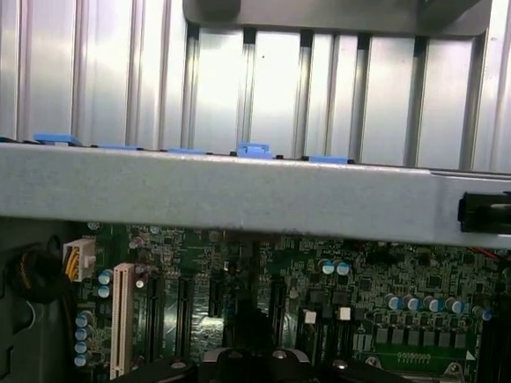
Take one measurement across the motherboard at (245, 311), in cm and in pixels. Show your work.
True span ~ 27.2 cm
Endpoints: (78, 302), (481, 325)
Span in the image = sqrt((481 - 78)**2 + (325 - 302)**2) = 404 px
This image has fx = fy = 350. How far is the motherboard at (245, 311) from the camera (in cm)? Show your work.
Distance = focal length * true span / span in the image = 350 * 27.2 / 404 = 23.6 cm
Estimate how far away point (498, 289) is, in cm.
22.9
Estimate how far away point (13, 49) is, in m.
0.240
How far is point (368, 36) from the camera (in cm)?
24.0
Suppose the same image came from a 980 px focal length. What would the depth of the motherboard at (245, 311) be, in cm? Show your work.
Distance = focal length * true span / span in the image = 980 * 27.2 / 404 = 66.0 cm
